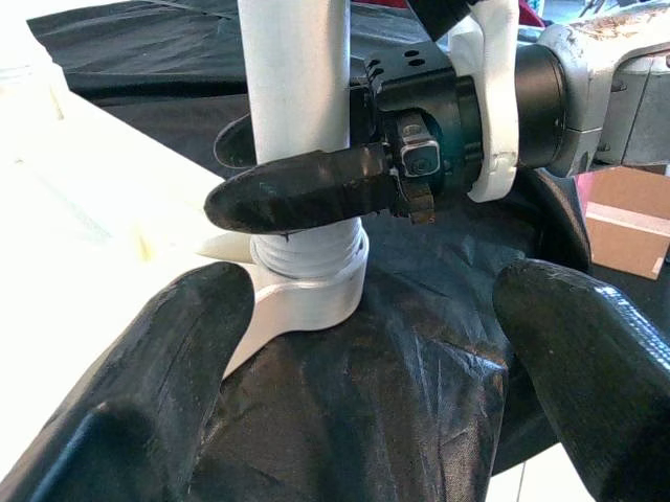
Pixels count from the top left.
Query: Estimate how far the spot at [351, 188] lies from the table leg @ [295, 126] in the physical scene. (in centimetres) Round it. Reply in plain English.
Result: As the crow flies, the table leg @ [295, 126] to the spot at [351, 188] is 3 centimetres.
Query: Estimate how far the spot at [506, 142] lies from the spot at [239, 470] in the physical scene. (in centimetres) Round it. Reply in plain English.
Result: As the crow flies, the spot at [239, 470] to the spot at [506, 142] is 15 centimetres.
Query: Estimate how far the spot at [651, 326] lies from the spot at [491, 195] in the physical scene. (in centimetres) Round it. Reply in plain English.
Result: As the crow flies, the spot at [491, 195] to the spot at [651, 326] is 9 centimetres.
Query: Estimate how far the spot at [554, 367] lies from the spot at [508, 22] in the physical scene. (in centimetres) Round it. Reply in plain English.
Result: As the crow flies, the spot at [508, 22] to the spot at [554, 367] is 9 centimetres.
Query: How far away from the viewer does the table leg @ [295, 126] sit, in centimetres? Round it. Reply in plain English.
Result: The camera sees the table leg @ [295, 126] at a depth of 14 centimetres.
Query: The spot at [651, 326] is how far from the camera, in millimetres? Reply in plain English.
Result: The spot at [651, 326] appears at a camera distance of 67 millimetres.
